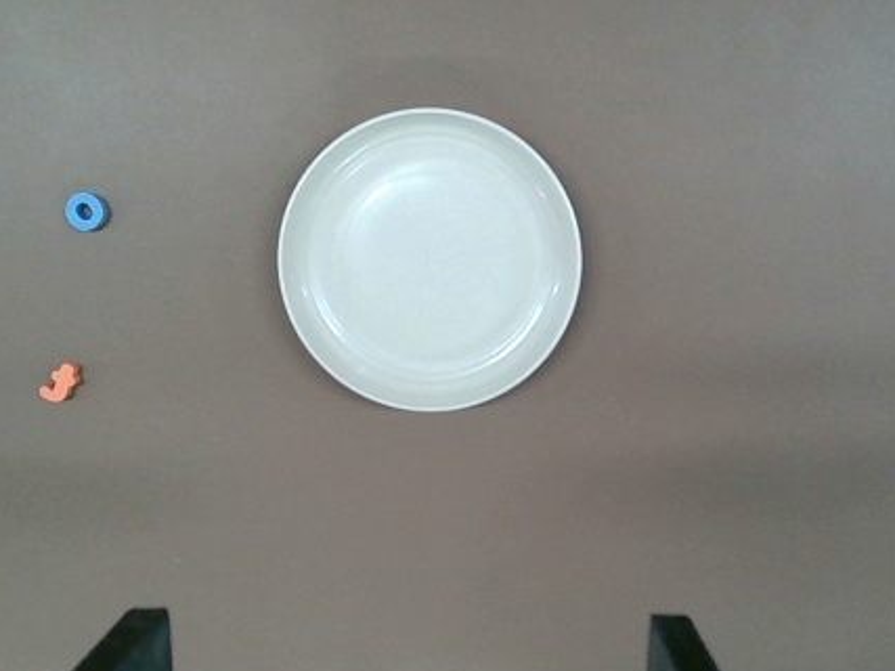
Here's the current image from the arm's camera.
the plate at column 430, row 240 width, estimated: 19.9 centimetres
